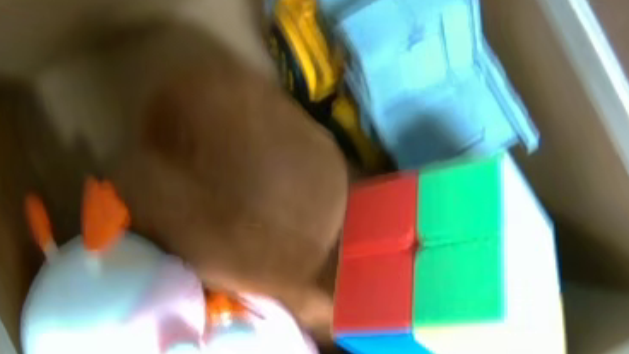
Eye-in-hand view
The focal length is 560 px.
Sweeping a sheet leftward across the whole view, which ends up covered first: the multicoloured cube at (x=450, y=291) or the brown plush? The multicoloured cube.
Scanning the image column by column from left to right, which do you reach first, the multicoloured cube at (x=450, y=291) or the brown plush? The brown plush.
